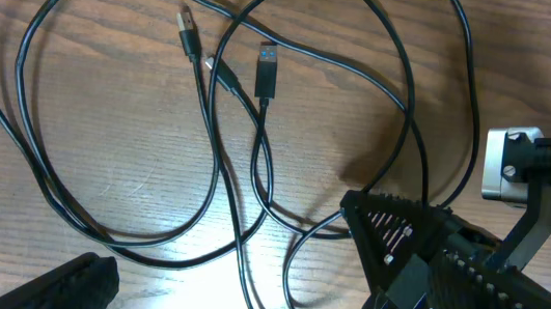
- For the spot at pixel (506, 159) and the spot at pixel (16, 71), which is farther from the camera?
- The spot at pixel (16, 71).
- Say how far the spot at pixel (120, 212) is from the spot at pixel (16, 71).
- 12.7 centimetres.
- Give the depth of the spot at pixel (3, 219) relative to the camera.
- 26.0 centimetres.
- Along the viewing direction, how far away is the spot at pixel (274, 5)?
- 25.2 centimetres.
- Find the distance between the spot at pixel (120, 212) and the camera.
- 26.8 centimetres.
